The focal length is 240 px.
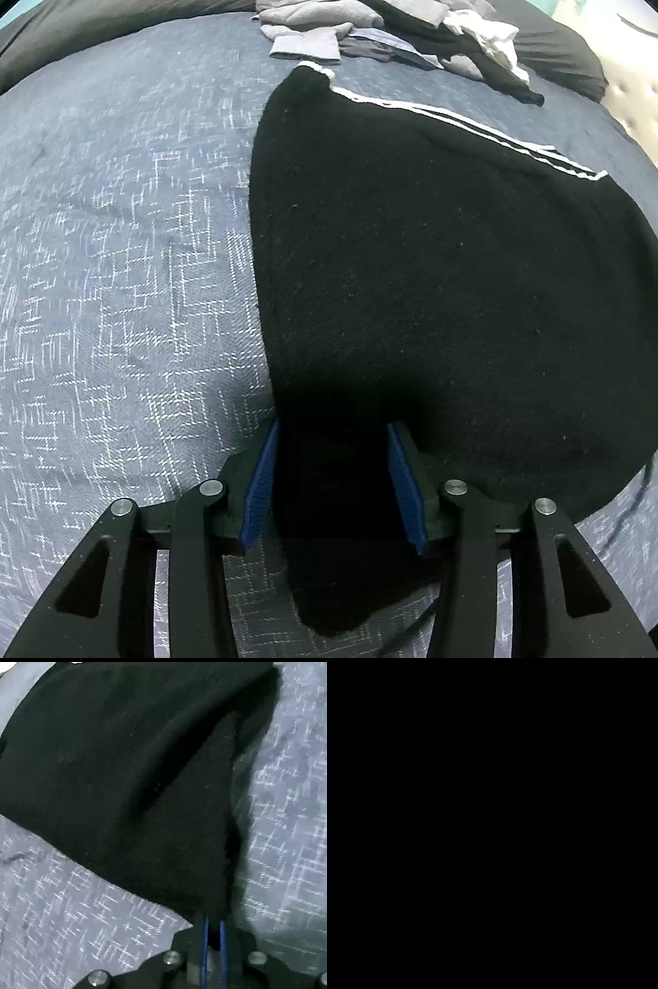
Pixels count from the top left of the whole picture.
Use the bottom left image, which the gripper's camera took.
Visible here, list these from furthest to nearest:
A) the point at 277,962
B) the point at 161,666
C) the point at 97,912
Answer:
the point at 161,666 > the point at 97,912 > the point at 277,962

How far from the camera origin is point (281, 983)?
0.05 metres

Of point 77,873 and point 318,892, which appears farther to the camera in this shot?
point 77,873

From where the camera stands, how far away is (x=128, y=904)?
5.86 inches

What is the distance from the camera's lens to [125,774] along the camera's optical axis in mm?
175

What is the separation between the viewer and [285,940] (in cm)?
10.6

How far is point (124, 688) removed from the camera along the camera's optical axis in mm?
240

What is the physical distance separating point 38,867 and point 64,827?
47 mm

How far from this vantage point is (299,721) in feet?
0.55

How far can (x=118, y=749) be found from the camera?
0.630 ft

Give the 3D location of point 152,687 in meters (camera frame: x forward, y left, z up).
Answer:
(0.222, 0.019, 0.146)

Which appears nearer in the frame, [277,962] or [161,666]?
[277,962]

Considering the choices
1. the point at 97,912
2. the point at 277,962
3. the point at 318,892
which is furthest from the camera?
the point at 97,912

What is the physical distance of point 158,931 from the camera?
0.440 feet

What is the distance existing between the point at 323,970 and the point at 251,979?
0.07 metres

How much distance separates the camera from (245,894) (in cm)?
12.6

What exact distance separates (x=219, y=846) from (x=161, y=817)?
42 mm

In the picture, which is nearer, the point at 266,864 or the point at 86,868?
the point at 266,864

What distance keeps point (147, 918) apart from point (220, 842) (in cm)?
6.5

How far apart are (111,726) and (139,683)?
0.07 m

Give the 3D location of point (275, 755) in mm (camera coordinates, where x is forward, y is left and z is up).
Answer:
(161, -83, 56)

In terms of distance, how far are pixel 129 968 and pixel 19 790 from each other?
219 mm

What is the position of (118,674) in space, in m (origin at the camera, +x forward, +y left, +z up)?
(0.257, 0.068, 0.193)
